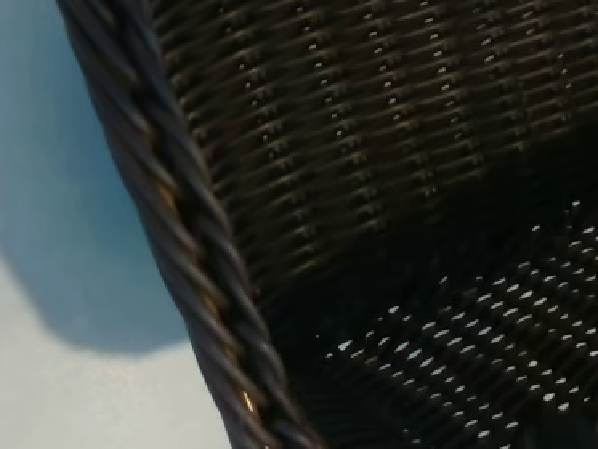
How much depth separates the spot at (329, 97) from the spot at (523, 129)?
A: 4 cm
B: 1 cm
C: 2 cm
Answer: A
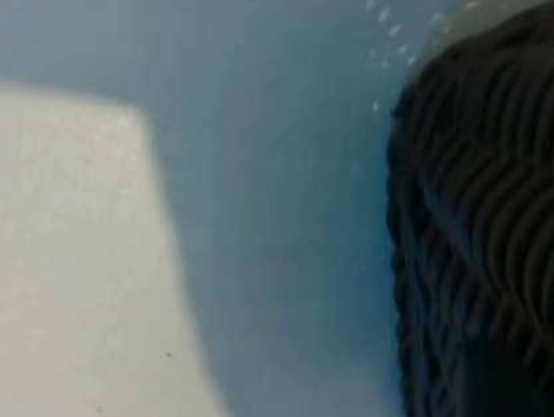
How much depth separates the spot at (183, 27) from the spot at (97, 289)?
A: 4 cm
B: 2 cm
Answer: B
